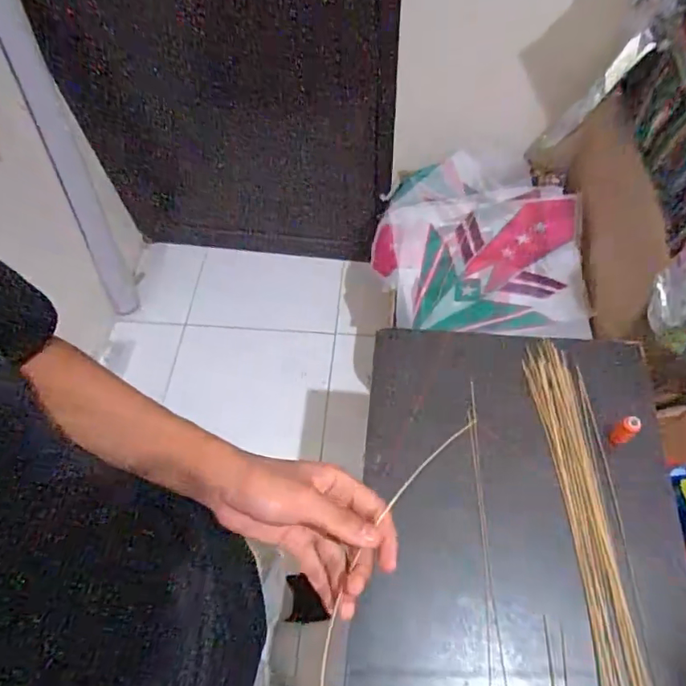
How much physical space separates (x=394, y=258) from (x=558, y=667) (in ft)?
2.807

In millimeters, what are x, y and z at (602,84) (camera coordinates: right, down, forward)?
(487, -484, 959)

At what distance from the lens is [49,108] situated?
1.443 meters

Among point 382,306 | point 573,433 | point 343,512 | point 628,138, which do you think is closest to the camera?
point 343,512

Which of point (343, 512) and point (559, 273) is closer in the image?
point (343, 512)

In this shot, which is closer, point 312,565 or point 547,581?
point 312,565

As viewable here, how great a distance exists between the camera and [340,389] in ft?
5.380

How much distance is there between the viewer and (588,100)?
0.978 metres

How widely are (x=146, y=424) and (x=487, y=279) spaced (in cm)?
90.1

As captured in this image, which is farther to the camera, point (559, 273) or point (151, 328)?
point (151, 328)

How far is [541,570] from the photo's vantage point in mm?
651

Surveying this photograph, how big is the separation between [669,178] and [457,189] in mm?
512

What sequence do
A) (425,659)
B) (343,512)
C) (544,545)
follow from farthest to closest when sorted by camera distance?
(544,545) > (425,659) > (343,512)

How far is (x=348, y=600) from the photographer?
0.372m

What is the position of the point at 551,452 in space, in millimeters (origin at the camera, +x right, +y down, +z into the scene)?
(299, 157, 735)

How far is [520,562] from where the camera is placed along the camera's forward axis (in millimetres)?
652

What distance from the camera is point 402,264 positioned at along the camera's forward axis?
1.198m

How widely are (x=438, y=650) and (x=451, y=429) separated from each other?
0.872 ft

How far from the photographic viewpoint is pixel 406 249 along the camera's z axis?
47.55 inches

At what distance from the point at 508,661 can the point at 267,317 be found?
4.335ft

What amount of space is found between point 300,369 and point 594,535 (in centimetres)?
110.3

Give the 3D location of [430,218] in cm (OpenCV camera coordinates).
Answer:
(21.3, -30.5, 125.0)

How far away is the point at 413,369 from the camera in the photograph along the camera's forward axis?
2.455 ft
